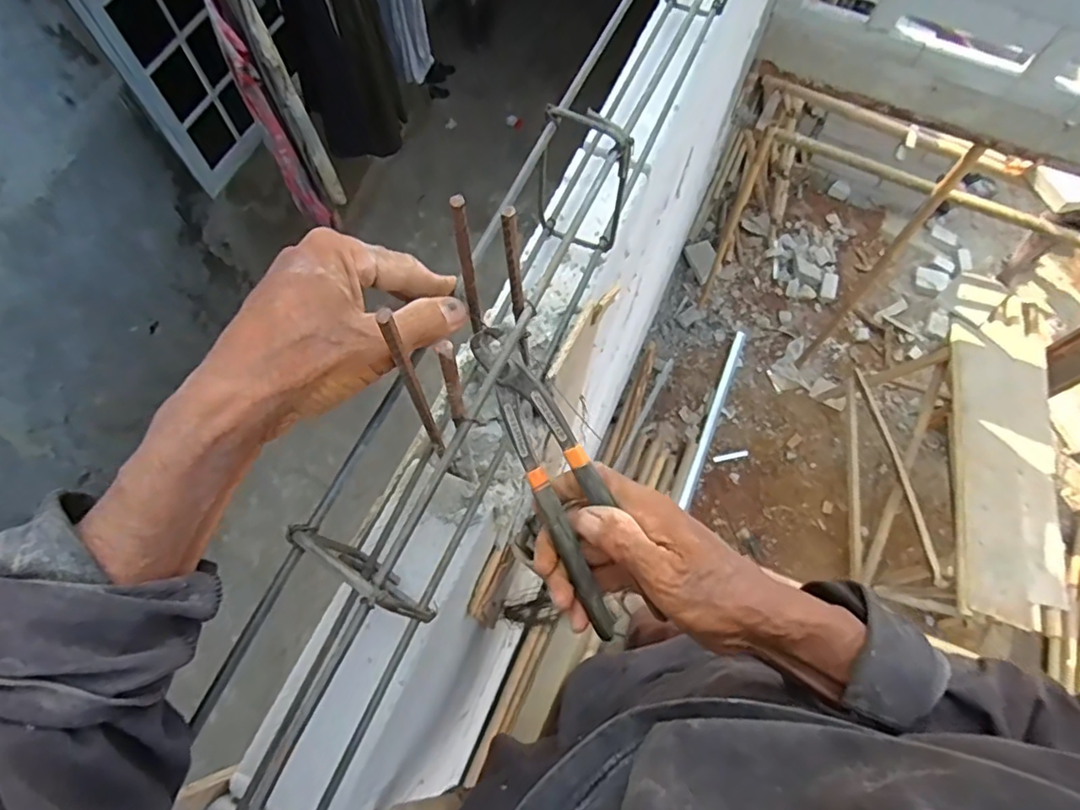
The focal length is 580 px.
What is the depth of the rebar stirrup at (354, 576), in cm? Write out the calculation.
Edges: (294, 524), (428, 622)
Physical size ≈ 10.0 cm
Apparent size = √((428 − 294)² + (622 − 524)²) = 166 px
Distance = focal length × physical size ÷ apparent size = 580 × 10.0 ÷ 166 = 34.9 cm
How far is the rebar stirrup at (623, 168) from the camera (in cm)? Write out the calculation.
Edges: (611, 121), (590, 248)
Physical size ≈ 10.3 cm
Apparent size = √((611 − 590)² + (248 − 121)²) = 129 px
Distance = focal length × physical size ÷ apparent size = 580 × 10.3 ÷ 129 = 46.3 cm
